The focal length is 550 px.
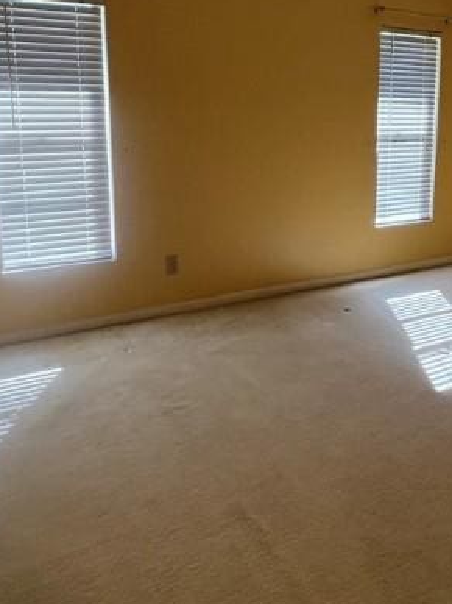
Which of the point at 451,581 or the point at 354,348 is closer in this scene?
the point at 451,581

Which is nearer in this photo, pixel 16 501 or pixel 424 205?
pixel 16 501

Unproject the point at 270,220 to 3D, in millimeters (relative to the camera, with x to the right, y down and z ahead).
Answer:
(336, -611, 4020)

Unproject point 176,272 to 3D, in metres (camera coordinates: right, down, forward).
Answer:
(-0.32, -0.23, 3.85)

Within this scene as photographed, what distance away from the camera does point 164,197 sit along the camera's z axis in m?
3.64

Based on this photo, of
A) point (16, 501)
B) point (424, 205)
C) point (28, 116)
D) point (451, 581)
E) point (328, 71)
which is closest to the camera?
point (451, 581)

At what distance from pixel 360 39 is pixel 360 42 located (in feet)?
0.07

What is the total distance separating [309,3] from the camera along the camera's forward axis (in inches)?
143

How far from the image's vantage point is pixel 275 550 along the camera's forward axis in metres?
1.87

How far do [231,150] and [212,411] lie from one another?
1861 millimetres

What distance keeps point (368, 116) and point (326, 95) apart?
428 mm

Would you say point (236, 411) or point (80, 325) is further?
point (80, 325)

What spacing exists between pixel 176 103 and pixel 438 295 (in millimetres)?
2349

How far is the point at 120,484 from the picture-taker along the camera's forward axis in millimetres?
2218

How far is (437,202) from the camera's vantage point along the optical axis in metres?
4.68

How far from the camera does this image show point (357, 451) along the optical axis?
7.57 ft

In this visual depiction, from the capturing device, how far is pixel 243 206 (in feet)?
12.8

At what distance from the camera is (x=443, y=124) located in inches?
175

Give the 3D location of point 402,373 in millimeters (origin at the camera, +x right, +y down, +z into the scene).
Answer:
(932, 359, 2905)

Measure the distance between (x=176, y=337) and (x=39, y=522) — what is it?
5.13ft

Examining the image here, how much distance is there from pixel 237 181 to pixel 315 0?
4.66 feet

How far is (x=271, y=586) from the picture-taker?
1743mm

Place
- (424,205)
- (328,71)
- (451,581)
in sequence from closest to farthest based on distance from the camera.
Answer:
(451,581) < (328,71) < (424,205)
